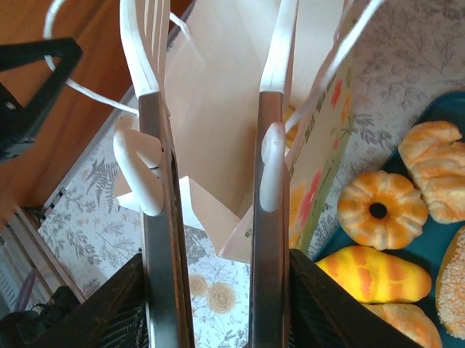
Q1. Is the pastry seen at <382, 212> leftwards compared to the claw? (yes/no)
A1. No

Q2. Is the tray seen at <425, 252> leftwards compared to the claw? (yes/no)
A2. No

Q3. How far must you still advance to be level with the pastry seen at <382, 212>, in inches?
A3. Around 8.1 inches to go.

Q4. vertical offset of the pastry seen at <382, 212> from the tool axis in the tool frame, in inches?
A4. Move 5.1 inches down.

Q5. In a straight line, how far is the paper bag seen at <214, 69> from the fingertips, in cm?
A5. I estimate 22.0 centimetres.

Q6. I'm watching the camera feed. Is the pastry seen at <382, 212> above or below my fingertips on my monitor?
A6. The pastry seen at <382, 212> appears above the fingertips in the image.

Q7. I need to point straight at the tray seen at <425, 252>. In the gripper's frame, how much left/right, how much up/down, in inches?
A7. Move the gripper 9.1 inches right and 6.6 inches down.

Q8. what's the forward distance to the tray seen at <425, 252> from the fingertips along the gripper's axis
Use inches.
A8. Approx. 7.3 inches.

